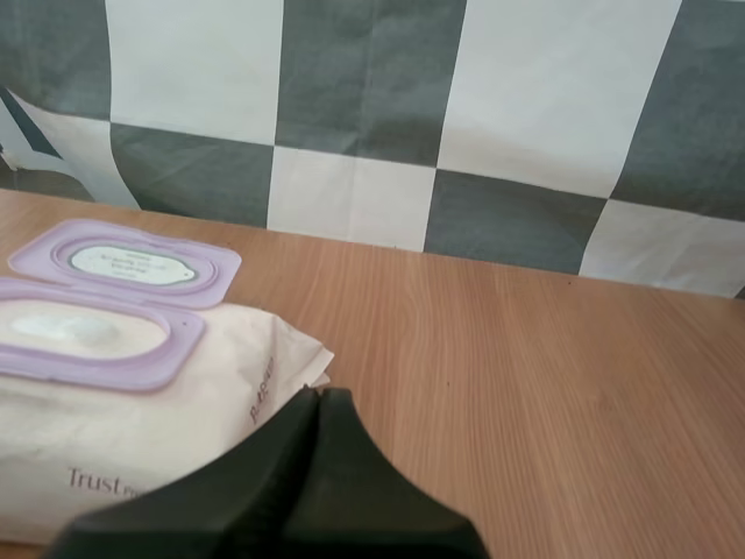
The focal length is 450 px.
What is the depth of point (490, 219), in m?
0.427
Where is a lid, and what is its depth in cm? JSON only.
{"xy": [118, 261], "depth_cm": 25.4}
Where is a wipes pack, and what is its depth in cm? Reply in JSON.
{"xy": [135, 377], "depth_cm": 17.8}
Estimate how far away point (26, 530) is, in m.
0.171
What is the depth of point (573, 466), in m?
0.253
